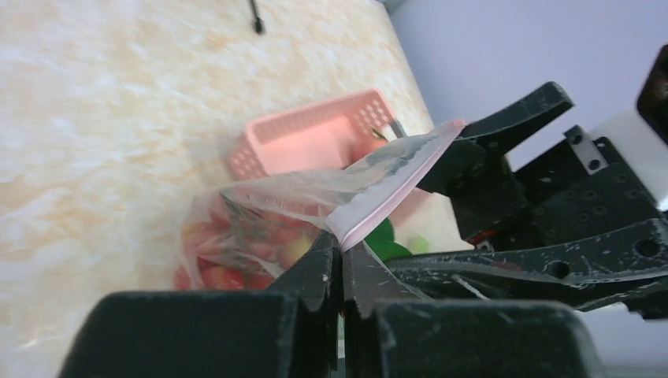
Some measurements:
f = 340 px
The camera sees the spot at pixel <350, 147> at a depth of 60.5 cm.
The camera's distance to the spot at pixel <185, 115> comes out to 42.1 cm.
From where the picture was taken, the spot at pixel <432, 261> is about 16.6 cm away.
